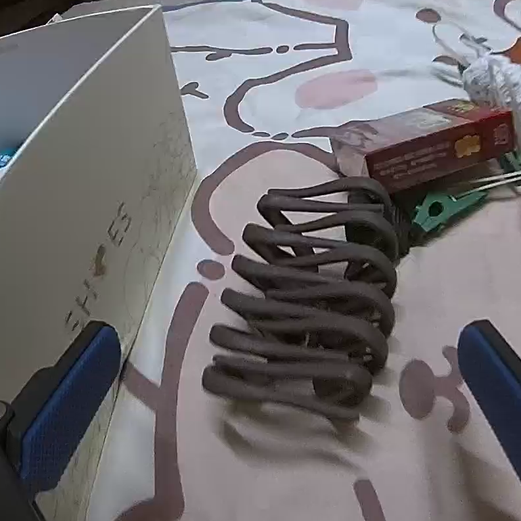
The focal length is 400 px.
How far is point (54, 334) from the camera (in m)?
0.120
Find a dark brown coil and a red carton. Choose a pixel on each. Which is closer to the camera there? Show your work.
Dark brown coil: at (309, 347), depth ≈ 13.2 cm
Red carton: at (419, 146), depth ≈ 17.7 cm
Comparison: 13.2 < 17.7
Closer to the camera: dark brown coil
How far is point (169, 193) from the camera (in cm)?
22.0
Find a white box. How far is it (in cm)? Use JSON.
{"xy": [72, 234], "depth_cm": 13.1}
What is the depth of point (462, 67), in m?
0.284
